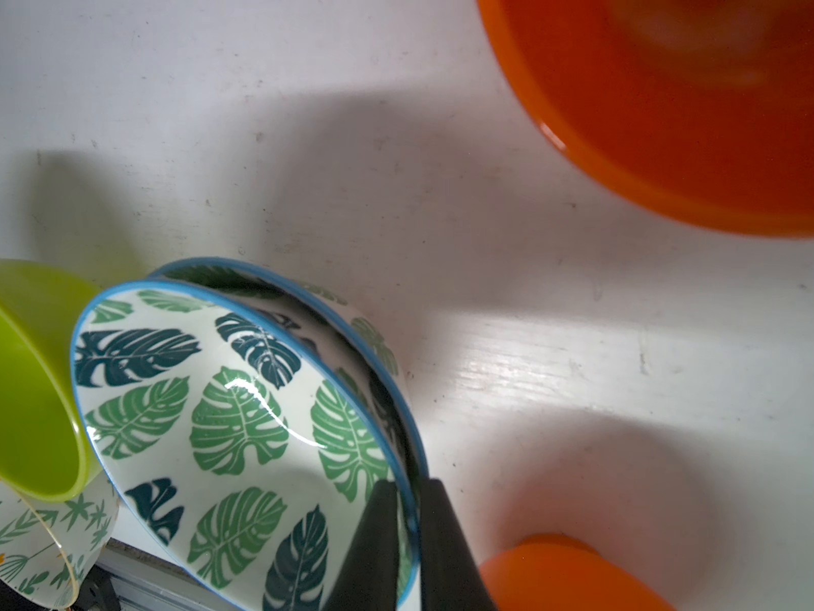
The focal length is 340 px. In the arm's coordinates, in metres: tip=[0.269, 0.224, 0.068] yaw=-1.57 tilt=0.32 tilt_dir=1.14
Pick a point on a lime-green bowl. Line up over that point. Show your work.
Lime-green bowl: pixel (0, 310)
Spot straight below the gripper: (447, 383)
Offset right in the image: about -0.158 m
Offset up in the image: about 0.034 m
Image right, in the arm's axes = (cos(yaw), sin(yaw)) = (cos(-1.57), sin(-1.57)) = (0.001, -1.000)
Image up, in the arm's axes = (-sin(yaw), cos(yaw)) = (1.000, 0.001)
Move = offset right * image right + offset up * image up = -0.158 * (0.001, -1.000) + 0.034 * (1.000, 0.001) = (0.034, 0.158) m
New position = tip + move = (0.269, 0.224) + (0.034, 0.158) = (0.303, 0.382) m
Distance to move = sqrt(0.034^2 + 0.158^2) = 0.162 m
Already lined up (within 0.02 m)? 0.162 >= 0.02, so no
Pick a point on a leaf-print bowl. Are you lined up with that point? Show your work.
Leaf-print bowl: pixel (37, 542)
Spot straight below the gripper: (447, 383)
Offset right in the image: about -0.276 m
Offset up in the image: about -0.147 m
Image right, in the arm's axes = (cos(yaw), sin(yaw)) = (cos(-1.57), sin(-1.57)) = (0.001, -1.000)
Image up, in the arm's axes = (-sin(yaw), cos(yaw)) = (1.000, 0.001)
Move = offset right * image right + offset up * image up = -0.276 * (0.001, -1.000) + (-0.147) * (1.000, 0.001) = (-0.147, 0.276) m
New position = tip + move = (0.269, 0.224) + (-0.147, 0.276) = (0.122, 0.500) m
Distance to move = sqrt((-0.147)^2 + 0.276^2) = 0.313 m
Lined up (within 0.02 m)? 0.313 >= 0.02, so no
